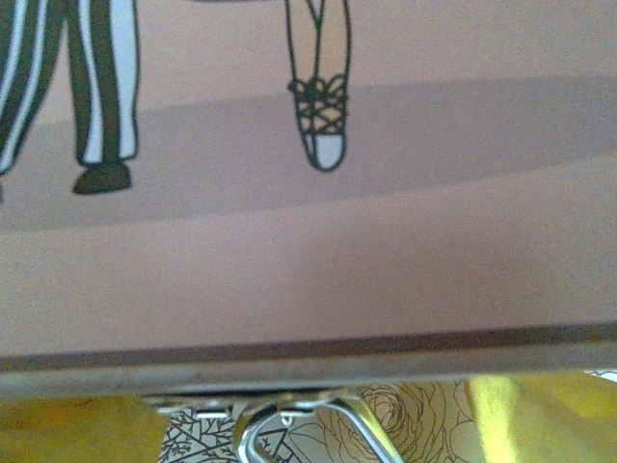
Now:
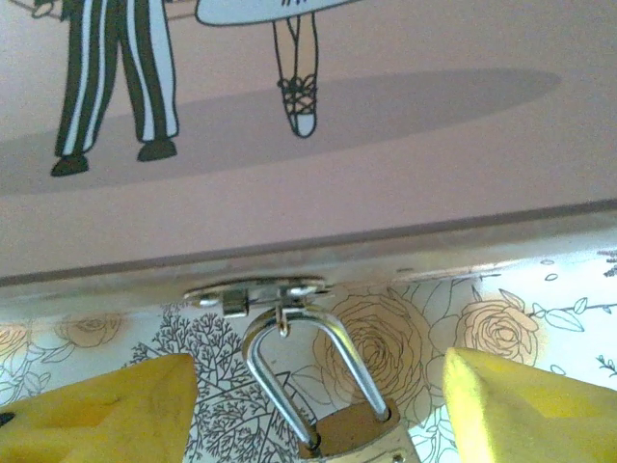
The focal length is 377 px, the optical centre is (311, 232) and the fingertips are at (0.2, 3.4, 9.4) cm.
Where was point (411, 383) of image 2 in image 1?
[431, 453]
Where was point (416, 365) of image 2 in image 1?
[439, 430]
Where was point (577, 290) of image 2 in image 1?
out of view
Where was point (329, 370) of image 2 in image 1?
[334, 432]
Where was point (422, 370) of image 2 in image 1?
[445, 438]
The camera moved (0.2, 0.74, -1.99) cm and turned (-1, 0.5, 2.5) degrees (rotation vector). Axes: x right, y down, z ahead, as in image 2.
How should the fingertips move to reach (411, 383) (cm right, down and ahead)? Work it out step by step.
In image 1: (431, 453)
Lens distortion: small
With the camera's turn undone = (431, 453) rotated by (1, -0.5, -2.5) degrees = (435, 438)
Shift in y = 438 − 383 = 55 px
Pixels from centre = 438 − 232 = 206 px
Depth = (focal length × move down − pixels from centre × move ahead) ÷ shift = (377 × 0.74 − 206 × (-1.99)) ÷ 55 = (278.98 − (-409.94)) ÷ 55 = 688.92 ÷ 55 = 12.5 cm
Right of the camera = (x − centre x) × depth ÷ focal length = (411 − 311) × 12.5 ÷ 377 = 3.3 cm
Down from the camera = (y − centre y) × depth ÷ focal length = (383 − 232) × 12.5 ÷ 377 = 5.0 cm
Offset = (right, down, depth) − fingertips = (3.3, 5.0, 12.5) − (0.2, 3.4, 9.4) = (3.1, 1.6, 3.1) cm
Between the fingers? no
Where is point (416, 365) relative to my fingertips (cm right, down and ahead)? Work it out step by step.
In image 1: (439, 430)
Lens distortion: small
With the camera's turn undone = (439, 430) rotated by (1, -0.5, -2.5) degrees = (442, 415)
Shift in y = 415 − 365 = 50 px
Pixels from centre = 415 − 232 = 183 px
Depth = (focal length × move down − pixels from centre × move ahead) ÷ shift = (377 × 0.74 − 183 × (-1.99)) ÷ 50 = (278.98 − (-364.17)) ÷ 50 = 643.15 ÷ 50 = 12.9 cm
Right of the camera = (x − centre x) × depth ÷ focal length = (416 − 311) × 12.9 ÷ 377 = 3.6 cm
Down from the camera = (y − centre y) × depth ÷ focal length = (365 − 232) × 12.9 ÷ 377 = 4.6 cm
Offset = (right, down, depth) − fingertips = (3.6, 4.6, 12.9) − (0.2, 3.4, 9.4) = (3.4, 1.2, 3.5) cm
Between the fingers? no
